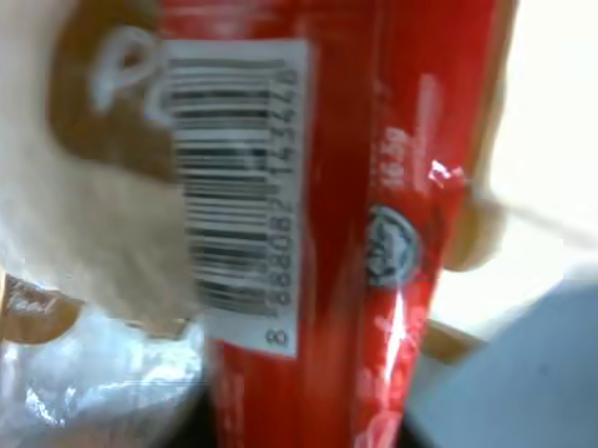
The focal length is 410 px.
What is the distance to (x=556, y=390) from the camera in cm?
10.9

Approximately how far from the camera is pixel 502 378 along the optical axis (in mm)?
109

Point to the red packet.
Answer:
(309, 250)

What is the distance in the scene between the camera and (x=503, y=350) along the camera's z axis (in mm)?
107

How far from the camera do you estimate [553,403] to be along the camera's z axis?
110mm

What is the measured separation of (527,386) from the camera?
109 millimetres

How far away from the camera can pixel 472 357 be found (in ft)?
0.350

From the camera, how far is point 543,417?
111 millimetres
